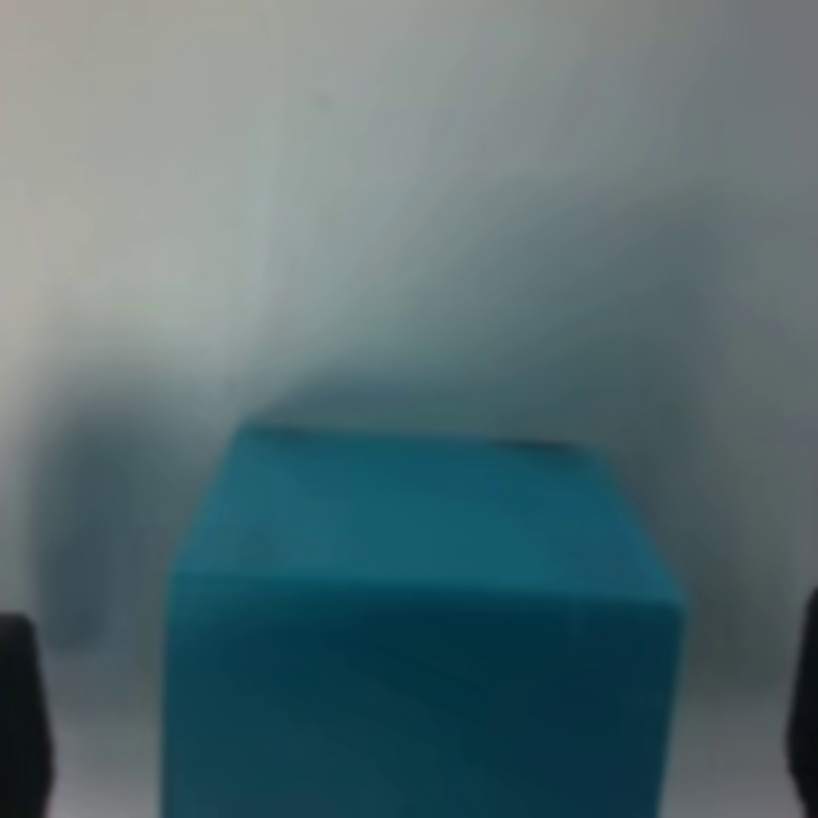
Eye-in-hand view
Needed: the hand-frame displacement taking the fingertips to the blue block. I need it in inches. Digits only. Count right and up and forward as positive. +0.0, +0.8, -0.9
